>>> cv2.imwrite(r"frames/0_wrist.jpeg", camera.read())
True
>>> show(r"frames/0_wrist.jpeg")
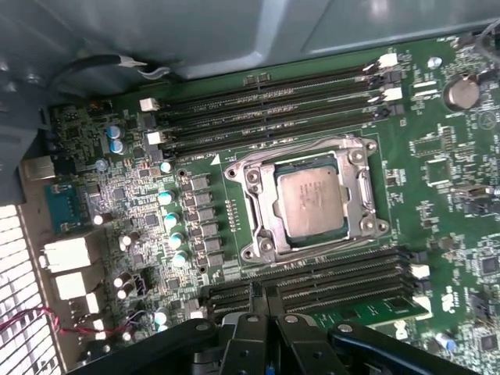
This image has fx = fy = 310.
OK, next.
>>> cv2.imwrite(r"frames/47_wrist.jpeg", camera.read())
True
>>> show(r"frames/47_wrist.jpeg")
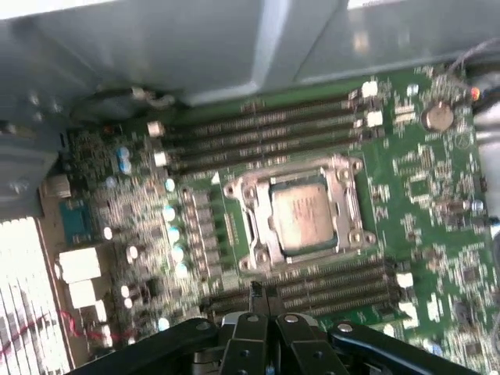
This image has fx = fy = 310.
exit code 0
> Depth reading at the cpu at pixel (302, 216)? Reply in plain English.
Somewhere near 22 cm.
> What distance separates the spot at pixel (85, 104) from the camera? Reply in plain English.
I'd estimate 16 cm.
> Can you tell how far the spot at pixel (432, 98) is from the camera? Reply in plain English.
It's roughly 23 cm from the lens.
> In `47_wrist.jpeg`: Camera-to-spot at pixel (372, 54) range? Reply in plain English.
Close to 19 cm.
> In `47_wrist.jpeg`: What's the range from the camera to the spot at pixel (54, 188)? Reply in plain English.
20 cm, roughly.
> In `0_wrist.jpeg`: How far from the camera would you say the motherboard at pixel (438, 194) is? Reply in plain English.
22 cm from the camera.
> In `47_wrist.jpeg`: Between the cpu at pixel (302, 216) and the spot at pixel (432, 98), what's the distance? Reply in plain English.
It's about 13 cm.
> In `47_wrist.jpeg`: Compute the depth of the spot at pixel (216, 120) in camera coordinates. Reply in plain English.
Estimated at 22 cm.
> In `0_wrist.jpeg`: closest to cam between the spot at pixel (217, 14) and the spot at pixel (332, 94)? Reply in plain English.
I'd say the spot at pixel (217, 14).
